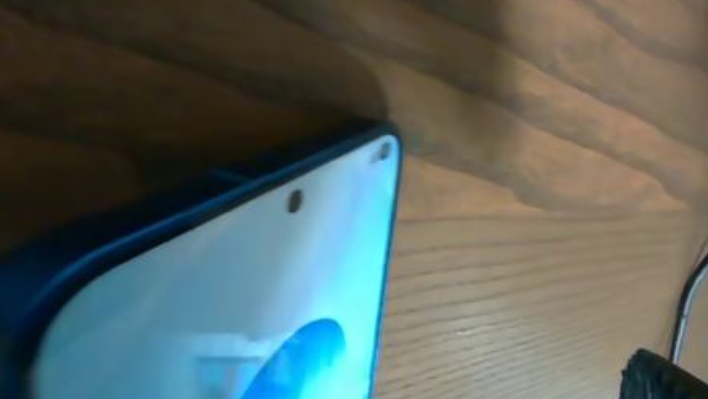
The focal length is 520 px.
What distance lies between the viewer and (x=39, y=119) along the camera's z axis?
74mm

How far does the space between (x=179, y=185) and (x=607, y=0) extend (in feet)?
0.370

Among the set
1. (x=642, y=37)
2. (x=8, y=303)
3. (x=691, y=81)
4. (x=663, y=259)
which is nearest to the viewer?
(x=8, y=303)

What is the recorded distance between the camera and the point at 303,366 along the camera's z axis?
100 millimetres

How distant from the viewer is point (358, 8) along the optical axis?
9.2 cm

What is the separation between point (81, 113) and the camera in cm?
7.6

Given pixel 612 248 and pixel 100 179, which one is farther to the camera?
pixel 612 248

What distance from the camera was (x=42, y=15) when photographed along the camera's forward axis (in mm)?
70

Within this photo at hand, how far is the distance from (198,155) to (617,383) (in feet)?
0.758

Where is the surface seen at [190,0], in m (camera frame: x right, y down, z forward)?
(-0.024, -0.029, 0.078)

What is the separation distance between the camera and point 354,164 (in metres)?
0.097

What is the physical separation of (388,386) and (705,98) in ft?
0.501

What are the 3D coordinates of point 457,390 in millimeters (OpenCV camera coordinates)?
(32, 59, 159)

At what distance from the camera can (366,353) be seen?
0.116 meters

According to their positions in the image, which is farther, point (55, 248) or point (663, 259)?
point (663, 259)

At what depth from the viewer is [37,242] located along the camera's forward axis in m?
0.079

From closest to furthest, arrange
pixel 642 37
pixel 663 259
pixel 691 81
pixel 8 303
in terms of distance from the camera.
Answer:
pixel 8 303 → pixel 642 37 → pixel 691 81 → pixel 663 259

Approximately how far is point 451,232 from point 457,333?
0.036 meters

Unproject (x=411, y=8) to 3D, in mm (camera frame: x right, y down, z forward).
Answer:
(11, -36, 98)

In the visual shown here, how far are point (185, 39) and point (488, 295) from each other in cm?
10.7

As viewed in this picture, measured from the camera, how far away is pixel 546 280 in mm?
164

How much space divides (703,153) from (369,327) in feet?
0.544

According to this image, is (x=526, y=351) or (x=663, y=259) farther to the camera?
(x=663, y=259)
